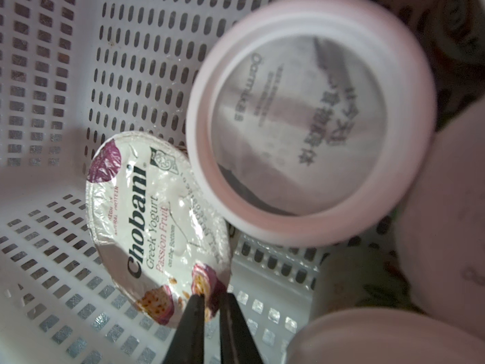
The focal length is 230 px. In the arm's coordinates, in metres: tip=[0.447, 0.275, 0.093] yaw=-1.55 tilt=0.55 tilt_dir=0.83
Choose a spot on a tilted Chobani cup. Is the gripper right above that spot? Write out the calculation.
Tilted Chobani cup: pixel (157, 224)
Where the gripper would land: (211, 306)
Offset right in the image ≈ -0.031 m
Offset up in the image ≈ 0.027 m
Image right, in the arm's axes = (cos(yaw), sin(yaw)) = (cos(-1.55), sin(-1.55)) = (0.021, -1.000)
Image up, in the arm's axes = (-sin(yaw), cos(yaw)) = (1.000, 0.021)
Move = offset right × image right + offset up × image up = -0.031 × (0.021, -1.000) + 0.027 × (1.000, 0.021) = (0.026, 0.032) m
Goal = tip + move = (0.447, 0.275) + (0.026, 0.032) = (0.473, 0.307) m
Distance to move = √(0.026² + 0.032²) = 0.041 m
Lined up (within 0.02 m)? 0.041 ≥ 0.02, so no
